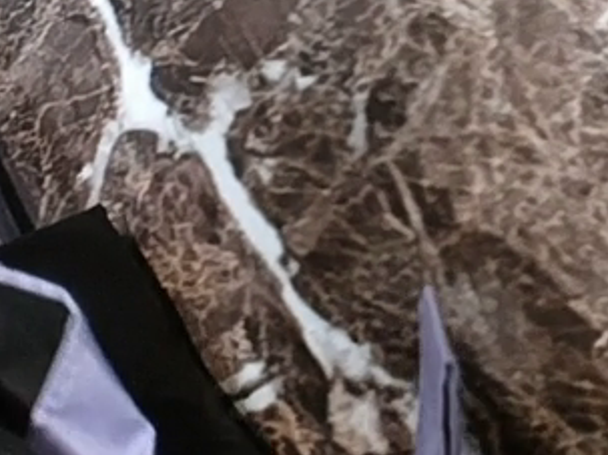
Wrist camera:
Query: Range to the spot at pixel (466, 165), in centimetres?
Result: 10.8 cm
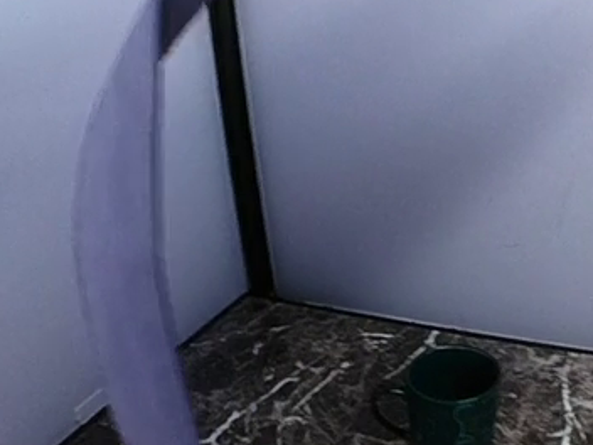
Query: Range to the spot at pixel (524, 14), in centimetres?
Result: 59.4 cm
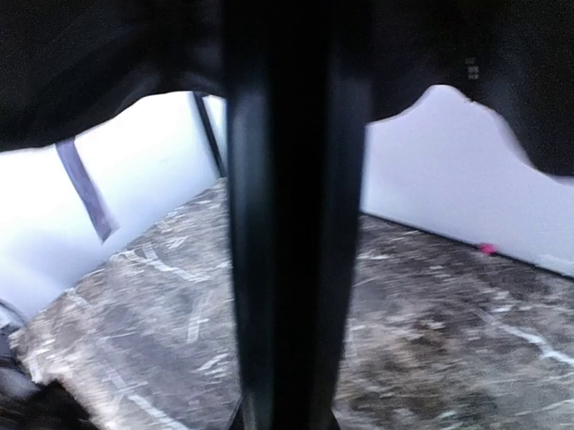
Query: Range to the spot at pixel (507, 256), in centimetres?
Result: 44.6 cm
